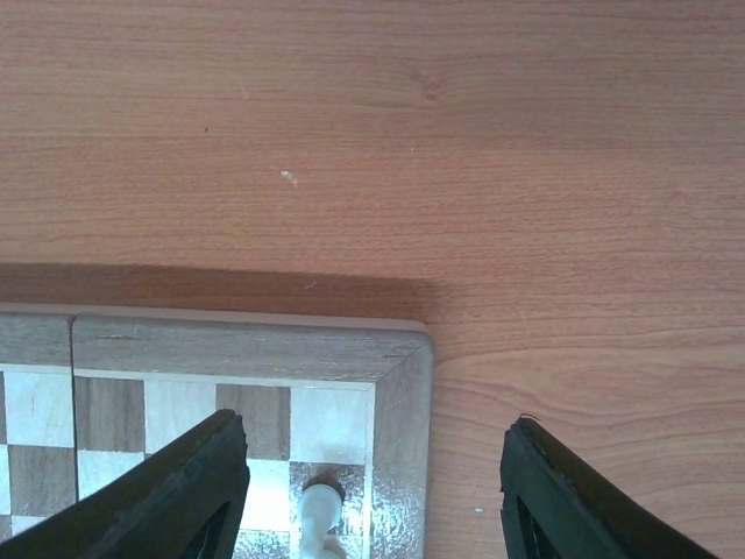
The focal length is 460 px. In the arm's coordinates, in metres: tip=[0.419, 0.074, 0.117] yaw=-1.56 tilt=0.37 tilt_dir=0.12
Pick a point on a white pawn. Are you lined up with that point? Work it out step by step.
White pawn: pixel (319, 507)
Where the gripper would land: (387, 351)
Error right in the image ≈ -0.025 m
Error up in the image ≈ -0.059 m
Image right, in the arm's axes = (cos(yaw), sin(yaw)) = (cos(-1.56), sin(-1.56)) = (0.011, -1.000)
Image up, in the arm's axes = (-sin(yaw), cos(yaw)) = (1.000, 0.011)
Move = error right × image right + error up × image up = -0.025 × (0.011, -1.000) + (-0.059) × (1.000, 0.011) = (-0.059, 0.024) m
Target = tip + move = (0.419, 0.074) + (-0.059, 0.024) = (0.360, 0.098) m
Length of the move = √((-0.059)² + 0.024²) = 0.064 m
Lined up (within 0.02 m)? 0.064 ≥ 0.02, so no
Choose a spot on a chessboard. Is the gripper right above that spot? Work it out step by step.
Chessboard: pixel (101, 387)
Where the gripper would land: (387, 351)
Error right in the image ≈ -0.114 m
Error up in the image ≈ -0.017 m
Image right, in the arm's axes = (cos(yaw), sin(yaw)) = (cos(-1.56), sin(-1.56)) = (0.011, -1.000)
Image up, in the arm's axes = (-sin(yaw), cos(yaw)) = (1.000, 0.011)
Move = error right × image right + error up × image up = -0.114 × (0.011, -1.000) + (-0.017) × (1.000, 0.011) = (-0.018, 0.114) m
Target = tip + move = (0.419, 0.074) + (-0.018, 0.114) = (0.401, 0.188) m
Length of the move = √((-0.018)² + 0.114²) = 0.115 m
Lined up (within 0.02 m)? 0.115 ≥ 0.02, so no
